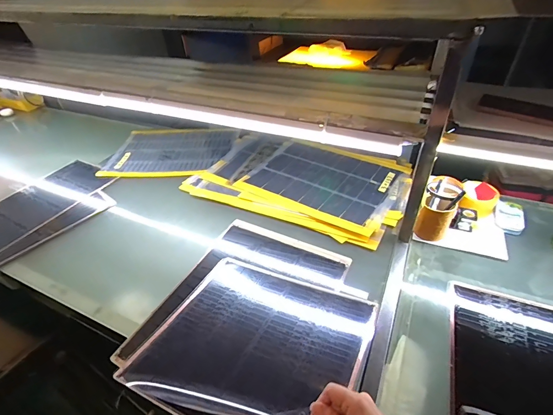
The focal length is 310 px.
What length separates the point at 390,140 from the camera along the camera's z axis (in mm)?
690

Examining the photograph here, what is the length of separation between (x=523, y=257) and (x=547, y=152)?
1.018 ft

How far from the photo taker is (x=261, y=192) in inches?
39.79

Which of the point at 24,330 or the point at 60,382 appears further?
the point at 24,330

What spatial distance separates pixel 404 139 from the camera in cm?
67.8

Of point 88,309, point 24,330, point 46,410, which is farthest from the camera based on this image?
point 24,330

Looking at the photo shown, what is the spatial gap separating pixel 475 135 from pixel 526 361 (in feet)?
2.290

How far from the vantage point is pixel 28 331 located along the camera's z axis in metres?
1.246

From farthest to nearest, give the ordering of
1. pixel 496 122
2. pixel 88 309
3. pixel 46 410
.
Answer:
pixel 46 410 → pixel 88 309 → pixel 496 122

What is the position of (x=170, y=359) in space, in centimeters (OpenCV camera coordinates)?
(-19.4, 27.6, 57.1)

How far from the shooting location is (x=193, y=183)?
3.632ft

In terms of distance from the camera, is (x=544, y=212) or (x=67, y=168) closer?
(x=544, y=212)

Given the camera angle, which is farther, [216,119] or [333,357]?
[216,119]

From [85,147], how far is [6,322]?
1018 mm

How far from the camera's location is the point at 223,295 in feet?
2.340

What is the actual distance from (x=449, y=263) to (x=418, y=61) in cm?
183.8

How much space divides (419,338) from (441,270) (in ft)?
0.660

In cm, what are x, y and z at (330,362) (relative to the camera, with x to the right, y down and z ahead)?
(9.3, 26.5, 53.8)

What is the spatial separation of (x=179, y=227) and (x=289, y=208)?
0.569 meters

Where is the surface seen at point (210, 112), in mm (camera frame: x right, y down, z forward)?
(-185, -264, 878)

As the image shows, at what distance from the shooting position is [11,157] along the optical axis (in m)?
1.830

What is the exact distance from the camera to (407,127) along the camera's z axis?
2.165 feet

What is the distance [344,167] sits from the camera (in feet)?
3.683
